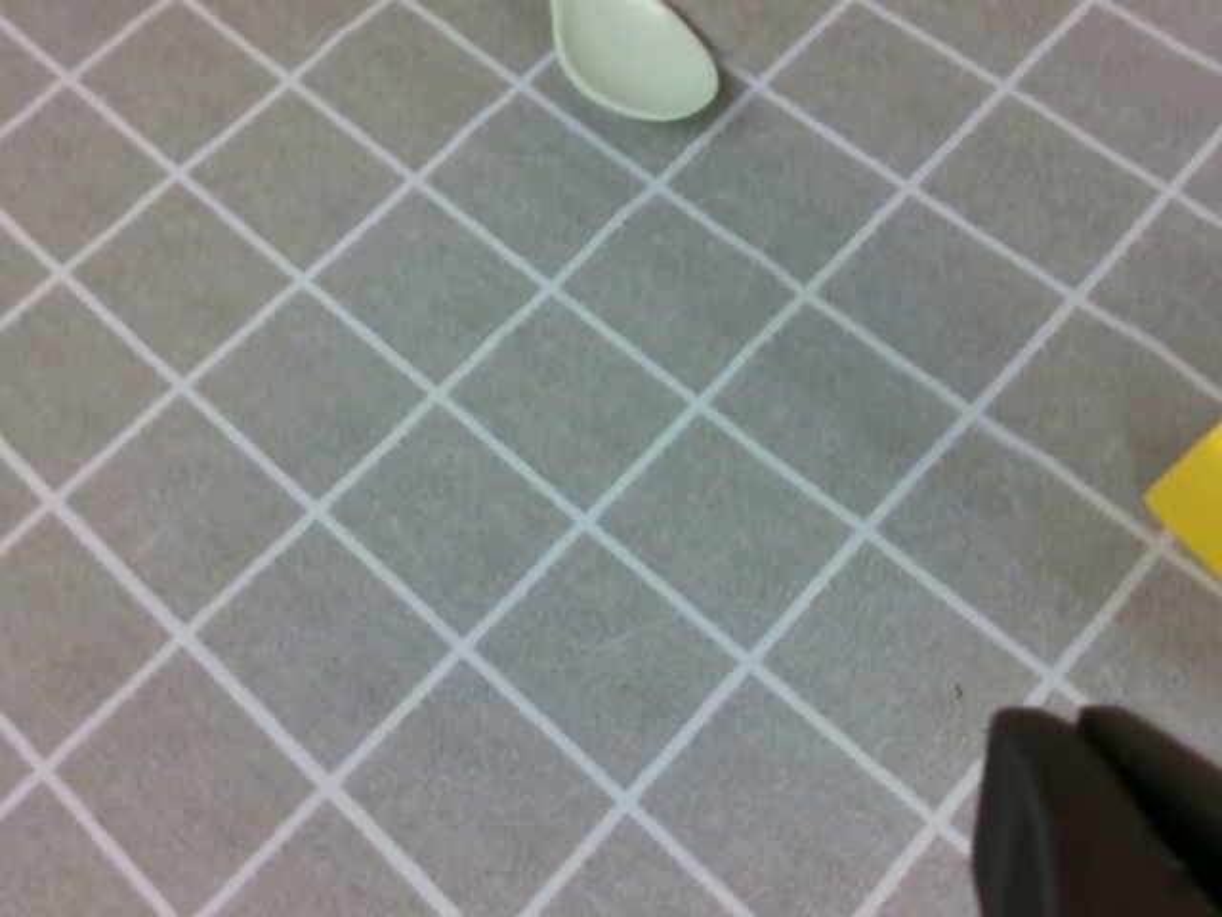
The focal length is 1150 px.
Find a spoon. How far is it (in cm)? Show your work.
Location: (625, 52)
Endpoints: (560, 61), (713, 61)
Size in pixels = 713 − 560 = 153 px
Actual size ≈ 4.0 cm
Depth = focal length × actual size ÷ size in pixels = 1150 × 4.0 ÷ 153 = 30.1 cm
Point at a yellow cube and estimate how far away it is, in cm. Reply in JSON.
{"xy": [1186, 497], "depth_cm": 23.9}
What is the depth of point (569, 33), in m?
0.311
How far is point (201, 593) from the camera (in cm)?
26.0
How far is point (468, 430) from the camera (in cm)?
27.1
